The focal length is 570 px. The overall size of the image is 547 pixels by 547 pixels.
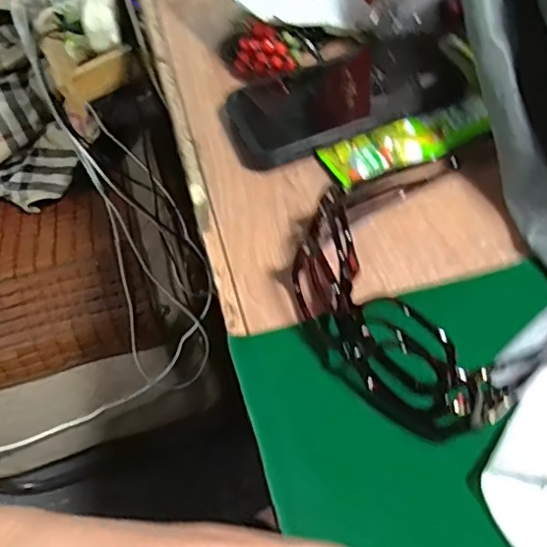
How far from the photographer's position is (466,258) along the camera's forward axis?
36.5 cm

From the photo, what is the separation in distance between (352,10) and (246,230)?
0.710ft

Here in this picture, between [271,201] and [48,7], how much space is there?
42.2cm

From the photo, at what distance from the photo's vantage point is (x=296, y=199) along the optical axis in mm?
394

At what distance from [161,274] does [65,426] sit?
0.278 metres

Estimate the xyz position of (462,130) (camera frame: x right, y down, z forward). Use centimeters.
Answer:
(13.4, -10.2, 40.7)

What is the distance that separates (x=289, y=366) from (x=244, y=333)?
3.6 cm

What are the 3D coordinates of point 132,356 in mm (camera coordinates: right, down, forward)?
(-213, 125, 865)

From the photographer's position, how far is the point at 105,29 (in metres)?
0.593

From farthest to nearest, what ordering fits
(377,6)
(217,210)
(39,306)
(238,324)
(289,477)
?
1. (39,306)
2. (377,6)
3. (217,210)
4. (238,324)
5. (289,477)

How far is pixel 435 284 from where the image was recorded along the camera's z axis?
356mm

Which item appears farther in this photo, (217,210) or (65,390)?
(65,390)

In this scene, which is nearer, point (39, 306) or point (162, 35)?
point (162, 35)

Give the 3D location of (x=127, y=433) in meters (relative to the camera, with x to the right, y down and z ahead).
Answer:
(-0.244, 0.267, 0.959)

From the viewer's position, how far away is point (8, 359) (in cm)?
82.5

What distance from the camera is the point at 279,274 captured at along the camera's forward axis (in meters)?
0.360

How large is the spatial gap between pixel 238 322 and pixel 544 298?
18.4 centimetres

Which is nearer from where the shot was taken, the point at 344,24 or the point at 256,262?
the point at 256,262

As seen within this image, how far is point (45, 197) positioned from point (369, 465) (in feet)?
2.485

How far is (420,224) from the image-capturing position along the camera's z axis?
15.02 inches

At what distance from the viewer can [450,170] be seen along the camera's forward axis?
394mm

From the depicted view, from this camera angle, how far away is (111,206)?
0.841m

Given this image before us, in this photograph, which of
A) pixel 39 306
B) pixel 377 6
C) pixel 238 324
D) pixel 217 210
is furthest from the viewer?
pixel 39 306
